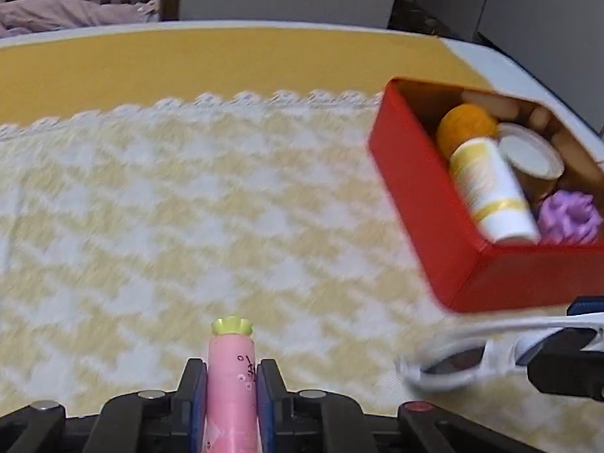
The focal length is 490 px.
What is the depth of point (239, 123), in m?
0.395
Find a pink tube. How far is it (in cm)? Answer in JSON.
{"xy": [233, 416], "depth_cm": 14.1}
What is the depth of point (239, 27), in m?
0.534
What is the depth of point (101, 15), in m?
0.855
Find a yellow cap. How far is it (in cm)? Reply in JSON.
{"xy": [233, 325], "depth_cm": 16.7}
